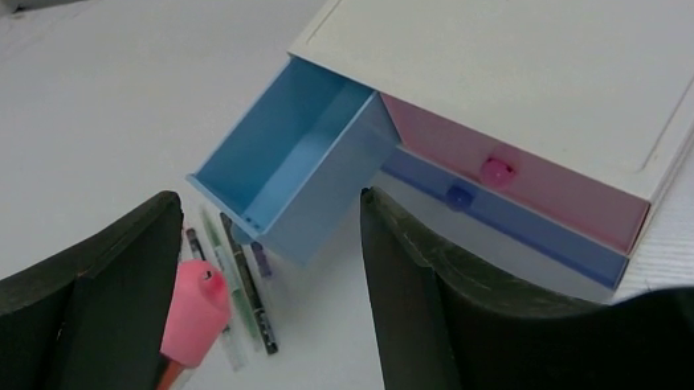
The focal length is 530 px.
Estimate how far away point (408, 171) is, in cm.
44.4
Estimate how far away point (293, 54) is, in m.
0.36
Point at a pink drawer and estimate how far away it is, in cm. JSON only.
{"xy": [498, 168], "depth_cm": 29.3}
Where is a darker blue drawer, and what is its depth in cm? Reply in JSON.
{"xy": [465, 197], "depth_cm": 38.5}
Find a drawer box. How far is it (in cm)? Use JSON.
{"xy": [511, 35], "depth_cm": 29.8}
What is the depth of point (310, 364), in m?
0.40
